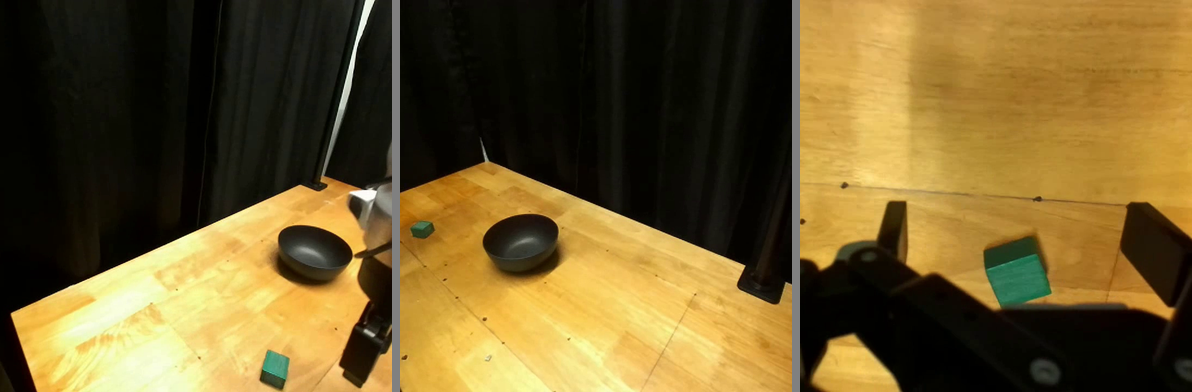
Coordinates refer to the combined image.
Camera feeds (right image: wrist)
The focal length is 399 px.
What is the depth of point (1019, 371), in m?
0.07
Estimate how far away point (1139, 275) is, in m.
0.34
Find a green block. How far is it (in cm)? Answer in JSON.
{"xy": [1020, 275], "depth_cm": 31.9}
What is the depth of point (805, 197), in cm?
33.3
